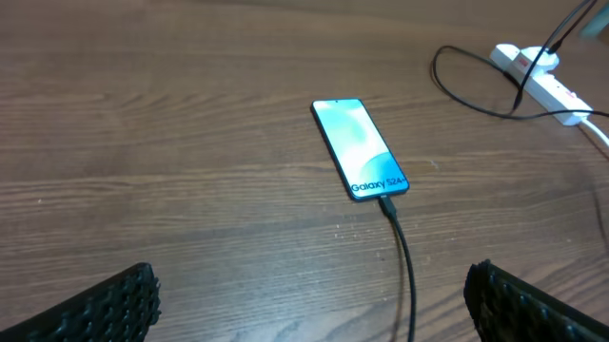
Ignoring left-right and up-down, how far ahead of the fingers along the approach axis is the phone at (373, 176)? 24.6 cm
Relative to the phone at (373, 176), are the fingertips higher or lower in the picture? lower
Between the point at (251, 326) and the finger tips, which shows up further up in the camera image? the finger tips
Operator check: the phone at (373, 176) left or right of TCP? right
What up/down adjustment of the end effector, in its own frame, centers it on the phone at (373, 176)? down: 8.9 cm
